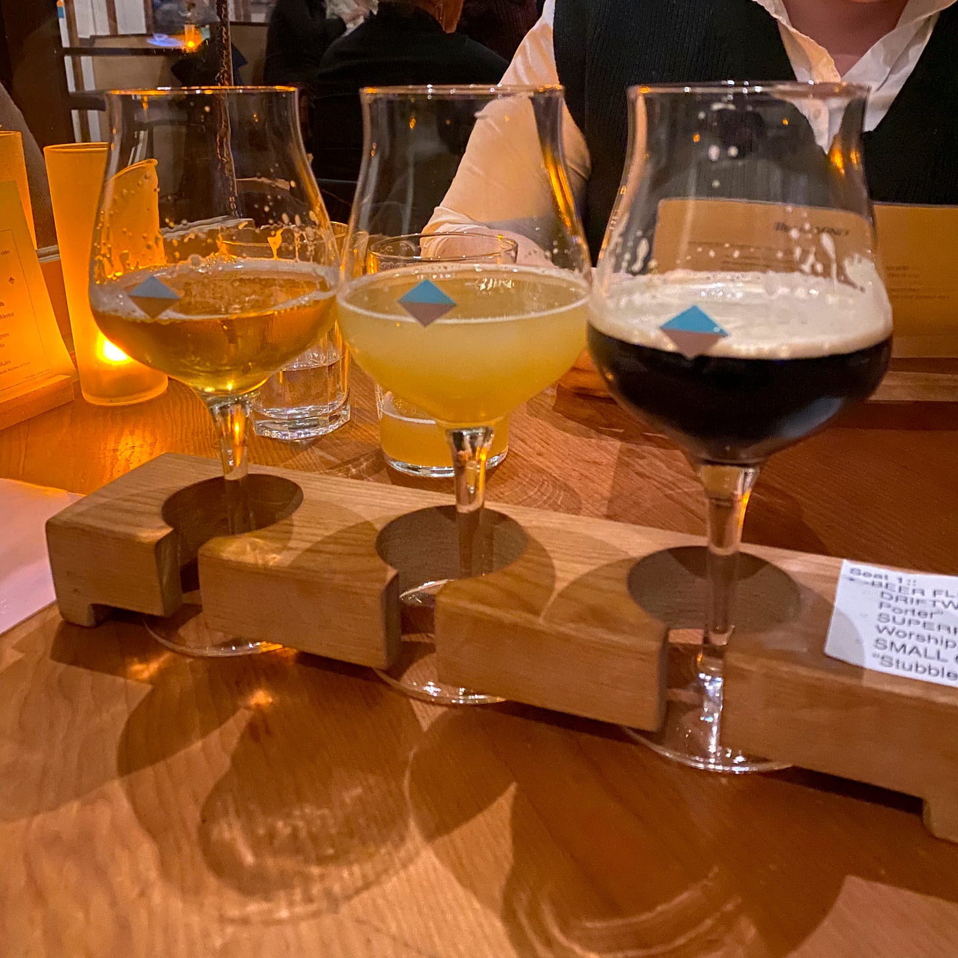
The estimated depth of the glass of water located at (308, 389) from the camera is 0.57 m.
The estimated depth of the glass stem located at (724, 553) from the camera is 0.37 m.
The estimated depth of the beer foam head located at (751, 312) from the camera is 0.35 m.
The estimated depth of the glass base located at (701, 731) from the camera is 0.37 m.
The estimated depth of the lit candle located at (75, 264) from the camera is 0.57 m.
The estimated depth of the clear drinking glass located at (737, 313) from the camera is 0.35 m.
